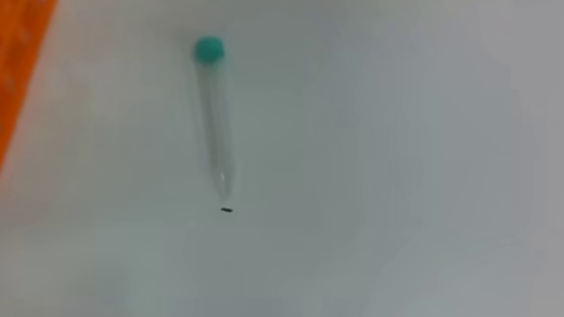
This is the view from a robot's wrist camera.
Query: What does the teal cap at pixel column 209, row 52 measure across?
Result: About 2.2 cm.
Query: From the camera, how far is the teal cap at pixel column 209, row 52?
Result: Estimated at 48.5 cm.
